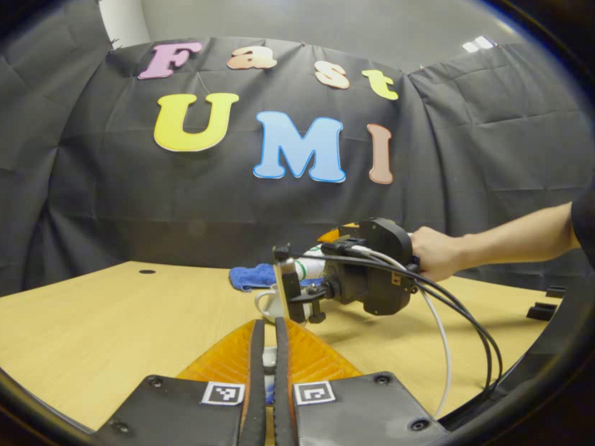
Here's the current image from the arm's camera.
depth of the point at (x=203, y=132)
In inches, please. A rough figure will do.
Approximately 31 in.
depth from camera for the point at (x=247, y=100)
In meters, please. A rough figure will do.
Approximately 0.83 m.
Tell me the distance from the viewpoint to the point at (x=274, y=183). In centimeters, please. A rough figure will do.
Approximately 86 cm.
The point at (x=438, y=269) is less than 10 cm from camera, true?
No.
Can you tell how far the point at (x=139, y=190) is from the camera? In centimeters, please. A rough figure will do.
Approximately 72 cm.
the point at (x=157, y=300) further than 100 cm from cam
No.
